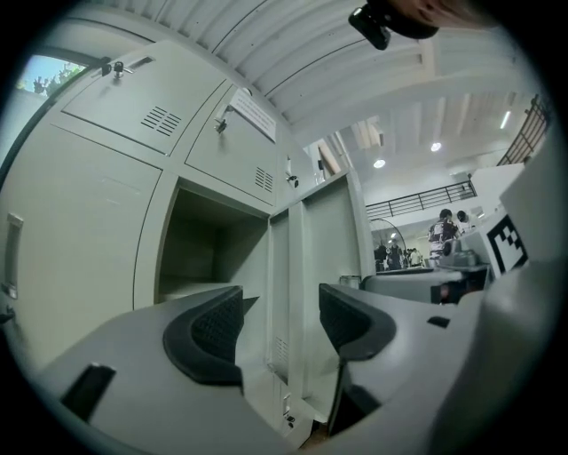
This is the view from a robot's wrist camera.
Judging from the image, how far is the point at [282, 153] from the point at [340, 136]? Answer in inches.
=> 184.2
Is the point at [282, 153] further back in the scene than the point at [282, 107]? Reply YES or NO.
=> NO.
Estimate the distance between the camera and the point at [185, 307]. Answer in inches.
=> 2.0
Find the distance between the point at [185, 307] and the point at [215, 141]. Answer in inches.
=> 13.3
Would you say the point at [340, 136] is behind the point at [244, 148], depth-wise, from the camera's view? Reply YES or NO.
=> YES.
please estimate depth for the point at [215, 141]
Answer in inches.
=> 10.5
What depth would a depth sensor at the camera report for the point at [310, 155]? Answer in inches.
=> 86.3
